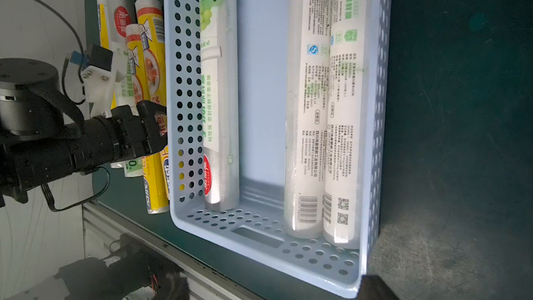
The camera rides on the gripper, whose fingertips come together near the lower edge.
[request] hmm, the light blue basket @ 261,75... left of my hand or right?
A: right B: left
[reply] B
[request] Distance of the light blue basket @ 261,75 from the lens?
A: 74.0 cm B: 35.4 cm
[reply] B
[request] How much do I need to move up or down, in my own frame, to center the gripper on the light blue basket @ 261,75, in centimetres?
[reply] 0.5 cm up
